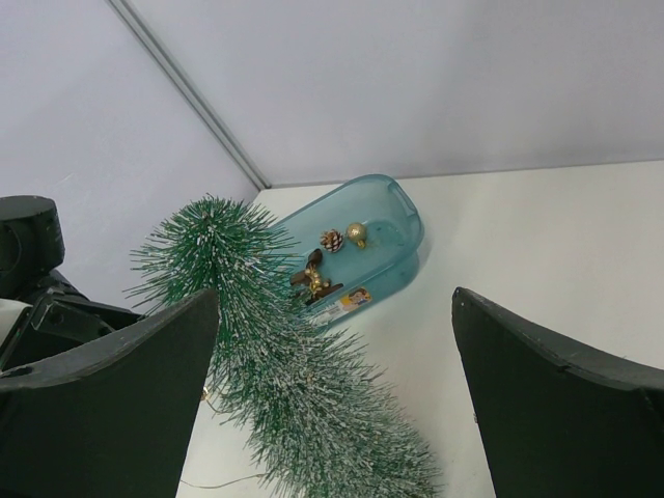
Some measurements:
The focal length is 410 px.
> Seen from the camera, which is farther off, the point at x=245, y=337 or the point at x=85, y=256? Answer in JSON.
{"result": "point at x=85, y=256"}
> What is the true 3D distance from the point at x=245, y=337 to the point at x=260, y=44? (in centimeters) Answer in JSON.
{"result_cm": 68.6}
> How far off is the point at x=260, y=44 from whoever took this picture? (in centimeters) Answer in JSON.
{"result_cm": 74.5}
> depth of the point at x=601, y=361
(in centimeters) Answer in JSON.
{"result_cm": 8.0}
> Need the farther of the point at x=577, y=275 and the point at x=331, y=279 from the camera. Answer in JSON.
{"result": "point at x=331, y=279"}
